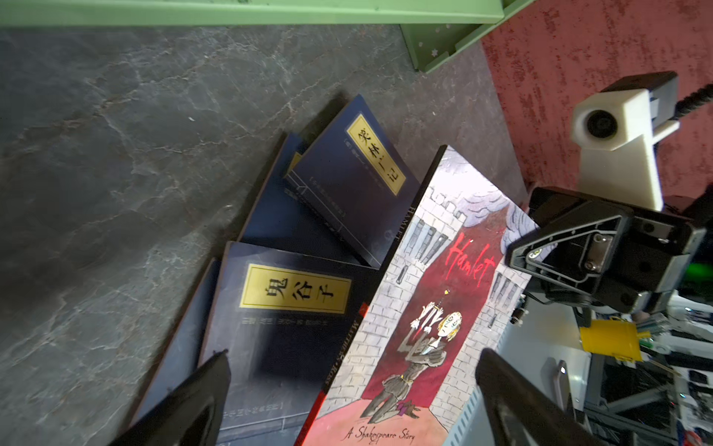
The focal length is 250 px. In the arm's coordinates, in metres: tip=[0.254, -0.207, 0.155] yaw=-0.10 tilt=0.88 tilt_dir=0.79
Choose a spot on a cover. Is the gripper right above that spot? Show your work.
Cover: at (288, 302)
Spot straight below the gripper: (259, 316)
Offset right in the image ≈ 0.021 m
Offset up in the image ≈ 0.008 m
Image right, in the arm's axes = (cos(yaw), sin(yaw)) = (cos(-0.10), sin(-0.10)) = (0.995, -0.100)
Image up, in the arm's axes = (-sin(yaw), cos(yaw)) = (0.100, 0.995)
Move = offset right × image right + offset up × image up = 0.021 × (0.995, -0.100) + 0.008 × (0.100, 0.995) = (0.022, 0.006) m
New position = tip + move = (0.254, -0.207) + (0.022, 0.006) = (0.276, -0.201) m
Distance to move = √(0.022² + 0.006²) = 0.023 m
Lined up (within 0.02 m)? 0.023 ≥ 0.02, so no
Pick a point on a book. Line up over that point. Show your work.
Book: at (350, 177)
Spot straight below the gripper: (259, 316)
Offset right in the image ≈ 0.085 m
Offset up in the image ≈ 0.120 m
Image right, in the arm's axes = (cos(yaw), sin(yaw)) = (cos(-0.10), sin(-0.10)) = (0.995, -0.100)
Image up, in the arm's axes = (-sin(yaw), cos(yaw)) = (0.100, 0.995)
Move = offset right × image right + offset up × image up = 0.085 × (0.995, -0.100) + 0.120 × (0.100, 0.995) = (0.097, 0.111) m
New position = tip + move = (0.254, -0.207) + (0.097, 0.111) = (0.351, -0.096) m
Distance to move = √(0.097² + 0.111²) = 0.147 m
Already lined up (within 0.02 m)? 0.147 ≥ 0.02, so no
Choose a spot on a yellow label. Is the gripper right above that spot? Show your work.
Yellow label: at (360, 131)
Spot straight below the gripper: (259, 316)
Offset right in the image ≈ 0.097 m
Offset up in the image ≈ 0.172 m
Image right, in the arm's axes = (cos(yaw), sin(yaw)) = (cos(-0.10), sin(-0.10)) = (0.995, -0.100)
Image up, in the arm's axes = (-sin(yaw), cos(yaw)) = (0.100, 0.995)
Move = offset right × image right + offset up × image up = 0.097 × (0.995, -0.100) + 0.172 × (0.100, 0.995) = (0.114, 0.161) m
New position = tip + move = (0.254, -0.207) + (0.114, 0.161) = (0.368, -0.046) m
Distance to move = √(0.114² + 0.161²) = 0.197 m
Lined up (within 0.02 m)? 0.197 ≥ 0.02, so no
